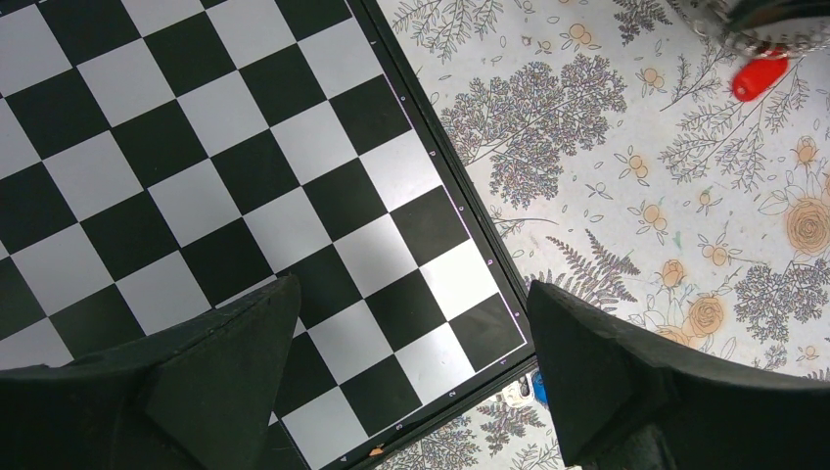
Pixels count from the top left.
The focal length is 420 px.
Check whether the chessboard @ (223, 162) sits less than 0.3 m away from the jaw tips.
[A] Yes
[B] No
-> A
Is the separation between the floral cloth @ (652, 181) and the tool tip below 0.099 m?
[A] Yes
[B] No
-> B
